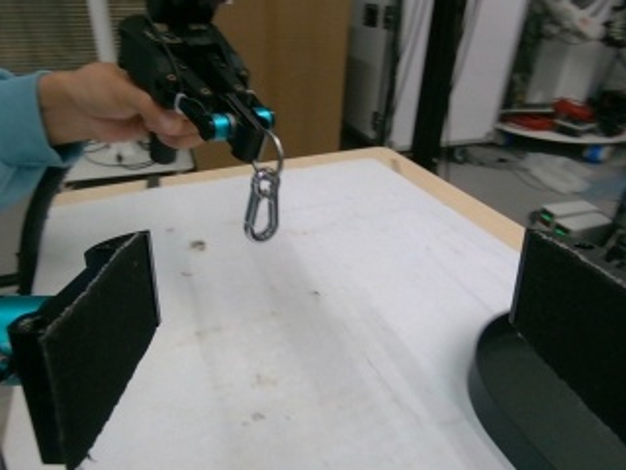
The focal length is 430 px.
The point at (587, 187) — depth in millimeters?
I'd say 2267 millimeters.

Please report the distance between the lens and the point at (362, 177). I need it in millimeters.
675 millimeters or so.

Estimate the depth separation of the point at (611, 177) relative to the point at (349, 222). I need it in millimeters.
My estimate is 1842 millimeters.

